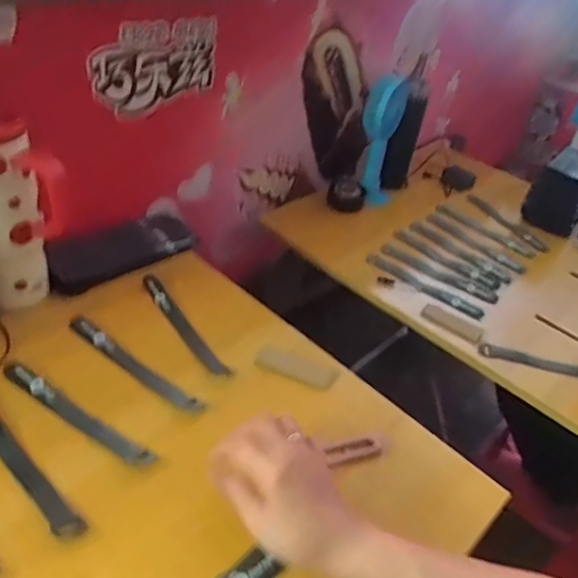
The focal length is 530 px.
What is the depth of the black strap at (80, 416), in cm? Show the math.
Endpoints: (5, 366), (149, 465)
Physical size ≈ 16.9 cm
Size in pixels = √((149 - 5)² + (465 - 366)²) = 175 px
Depth = focal length · physical size / size in pixels = 530 · 16.9 / 175 = 51.2 cm
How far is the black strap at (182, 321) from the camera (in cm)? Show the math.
Endpoints: (144, 276), (223, 376)
Physical size ≈ 15.2 cm
Size in pixels = √((223 - 144)² + (376 - 276)²) = 127 px
Depth = focal length · physical size / size in pixels = 530 · 15.2 / 127 = 63.4 cm
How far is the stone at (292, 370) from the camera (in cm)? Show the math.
Endpoints: (257, 353), (334, 382)
Physical size ≈ 9.1 cm
Size in pixels = √((334 - 257)² + (382 - 353)²) = 82 px
Depth = focal length · physical size / size in pixels = 530 · 9.1 / 82 = 58.8 cm
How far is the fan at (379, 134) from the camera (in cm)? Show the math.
Endpoints: (392, 72), (366, 202)
Physical size ≈ 23.4 cm
Size in pixels = √((392 - 366)² + (202 - 72)²) = 133 px
Depth = focal length · physical size / size in pixels = 530 · 23.4 / 133 = 93.2 cm
